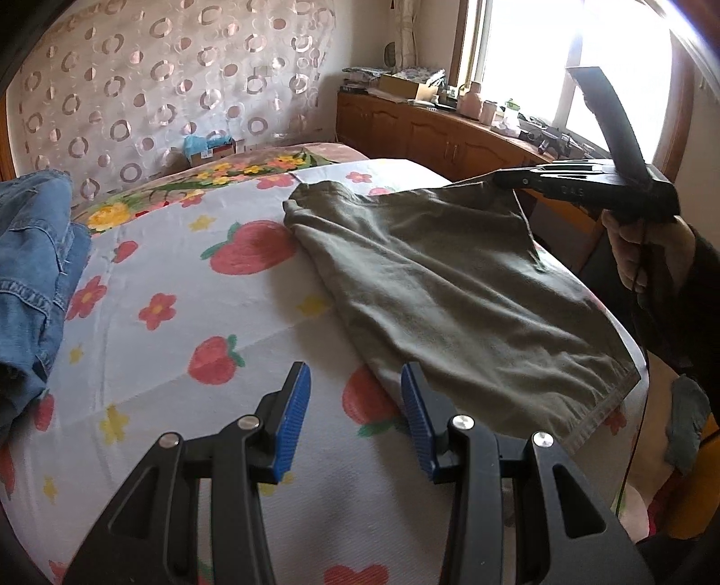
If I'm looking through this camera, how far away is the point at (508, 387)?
136 millimetres.
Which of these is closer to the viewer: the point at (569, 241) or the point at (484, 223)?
The point at (484, 223).
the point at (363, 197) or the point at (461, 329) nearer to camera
The point at (461, 329).
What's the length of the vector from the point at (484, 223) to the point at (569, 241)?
1433 millimetres.
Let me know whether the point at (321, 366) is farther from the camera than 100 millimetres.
Yes.
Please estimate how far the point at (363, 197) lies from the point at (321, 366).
185 millimetres.
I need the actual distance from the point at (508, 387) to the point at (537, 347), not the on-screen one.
47 millimetres.
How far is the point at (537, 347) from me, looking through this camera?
159 millimetres.
